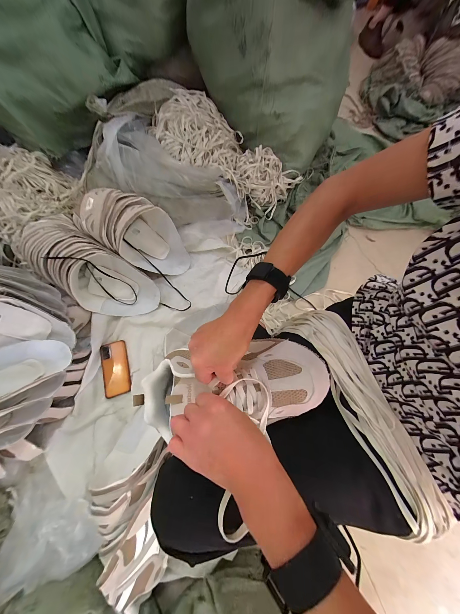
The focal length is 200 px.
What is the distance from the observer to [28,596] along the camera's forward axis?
41.1 centimetres

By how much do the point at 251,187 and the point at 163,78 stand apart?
0.52m

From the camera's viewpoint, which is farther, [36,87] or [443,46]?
[443,46]

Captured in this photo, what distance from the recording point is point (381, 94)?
111.6 cm

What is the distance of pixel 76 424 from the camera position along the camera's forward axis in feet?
1.84

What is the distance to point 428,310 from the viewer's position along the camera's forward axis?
209mm

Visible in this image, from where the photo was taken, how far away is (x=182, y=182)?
650mm

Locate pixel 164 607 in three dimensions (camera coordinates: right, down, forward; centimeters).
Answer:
(-15.4, 70.7, 47.7)

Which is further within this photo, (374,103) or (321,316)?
(374,103)

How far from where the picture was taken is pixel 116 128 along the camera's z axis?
2.109ft

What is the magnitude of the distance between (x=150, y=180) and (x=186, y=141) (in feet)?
0.66

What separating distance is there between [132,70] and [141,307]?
2.871 feet

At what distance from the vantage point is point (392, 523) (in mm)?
249

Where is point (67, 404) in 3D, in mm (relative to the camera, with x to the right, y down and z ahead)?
(-460, 275, 573)

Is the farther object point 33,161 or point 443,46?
point 443,46

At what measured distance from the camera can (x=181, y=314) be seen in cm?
69.4

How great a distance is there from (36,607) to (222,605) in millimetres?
363

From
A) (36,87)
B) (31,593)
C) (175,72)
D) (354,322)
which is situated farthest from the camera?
(175,72)

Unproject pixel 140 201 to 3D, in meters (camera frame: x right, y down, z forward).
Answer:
(-0.288, -0.340, 0.653)

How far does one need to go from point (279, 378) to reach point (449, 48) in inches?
75.63

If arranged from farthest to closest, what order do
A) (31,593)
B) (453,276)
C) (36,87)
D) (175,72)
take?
(175,72) → (36,87) → (31,593) → (453,276)

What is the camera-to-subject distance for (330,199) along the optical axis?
0.792 feet

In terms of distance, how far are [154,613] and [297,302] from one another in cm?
84.8
